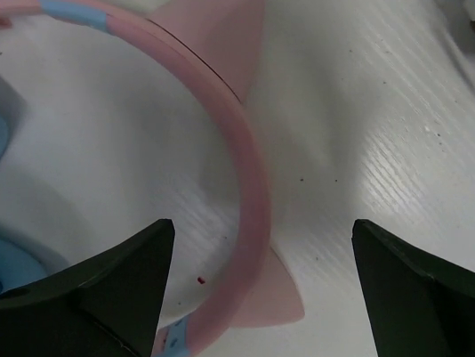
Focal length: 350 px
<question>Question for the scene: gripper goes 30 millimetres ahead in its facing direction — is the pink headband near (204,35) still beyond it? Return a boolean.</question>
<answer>True</answer>
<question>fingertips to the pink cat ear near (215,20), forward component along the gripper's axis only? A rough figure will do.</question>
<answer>Still 68 millimetres.</answer>
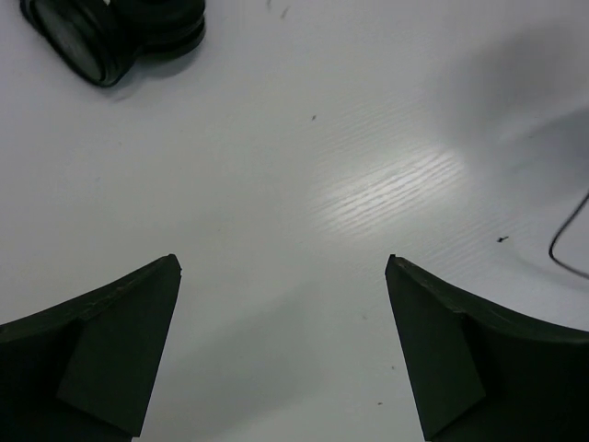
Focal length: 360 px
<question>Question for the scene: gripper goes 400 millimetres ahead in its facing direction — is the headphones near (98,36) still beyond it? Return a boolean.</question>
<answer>False</answer>
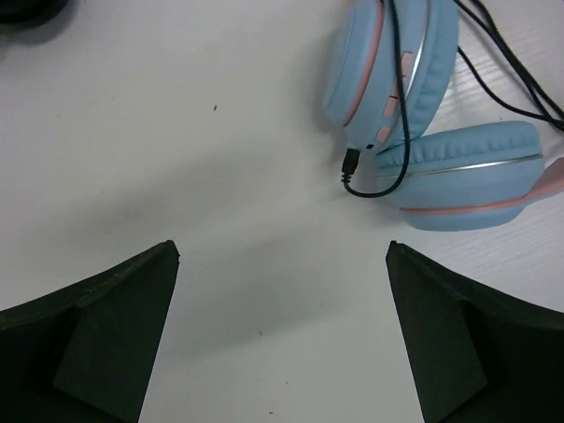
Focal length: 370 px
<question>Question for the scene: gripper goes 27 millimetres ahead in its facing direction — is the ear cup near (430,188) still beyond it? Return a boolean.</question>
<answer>True</answer>
